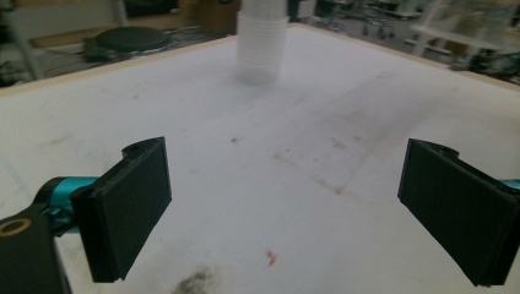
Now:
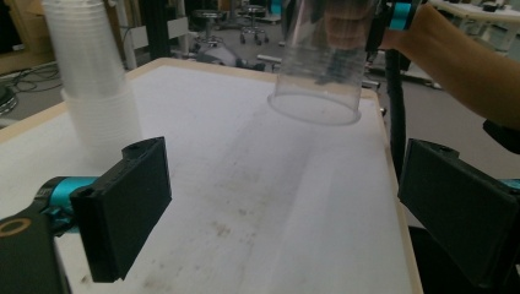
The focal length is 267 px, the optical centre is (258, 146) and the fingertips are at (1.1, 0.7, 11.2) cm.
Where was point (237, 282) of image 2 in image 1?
[346, 178]
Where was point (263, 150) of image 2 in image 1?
[383, 102]
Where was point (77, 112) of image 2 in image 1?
[246, 30]
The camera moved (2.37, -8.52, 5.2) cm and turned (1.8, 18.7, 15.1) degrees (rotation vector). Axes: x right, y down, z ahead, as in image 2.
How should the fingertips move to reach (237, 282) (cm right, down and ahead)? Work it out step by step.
Same point in image 1: (346, 178)
Lens distortion: small
With the camera's turn undone = (346, 178) rotated by (-1.8, -18.7, -15.1) degrees = (263, 173)
Disparity in y = 173 − 282 = -109 px
Pixels from centre = 173 − 146 = 27 px
Depth = (focal length × move down − pixels from centre × move ahead) ÷ disparity = (267 × (-8.52) − 27 × 5.2) ÷ (-109) = (-2274.84 − 140.4) ÷ (-109) = -2415.24 ÷ (-109) = 22.2 cm
Right of the camera ≈ -1.8 cm
Down from the camera ≈ 11.5 cm
Offset = (right, down, depth) − fingertips = (-1.8, 11.5, 22.2) − (1.1, 0.7, 11.2) = (-2.9, 10.8, 11.0) cm
If I closed now, would that point be between the fingertips? no
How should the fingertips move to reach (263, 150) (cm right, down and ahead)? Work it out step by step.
Same point in image 1: (383, 102)
Lens distortion: small
With the camera's turn undone = (383, 102) rotated by (-1.8, -18.7, -15.1) degrees = (276, 96)
Disparity in y = 96 − 150 = -54 px
Pixels from centre = 96 − 146 = -50 px
Depth = (focal length × move down − pixels from centre × move ahead) ÷ disparity = (267 × (-8.52) − (-50) × 5.2) ÷ (-54) = (-2274.84 − (-260)) ÷ (-54) = -2014.84 ÷ (-54) = 37.3 cm
Right of the camera = (x − centre x) × depth ÷ focal length = (263 − 258) × 37.3 ÷ 267 = 0.7 cm
Down from the camera = (y − centre y) × depth ÷ focal length = (150 − 146) × 37.3 ÷ 267 = 0.6 cm
Offset = (right, down, depth) − fingertips = (0.7, 0.6, 37.3) − (1.1, 0.7, 11.2) = (-0.4, -0.1, 26.1) cm
If I closed now, would that point be between the fingertips? no
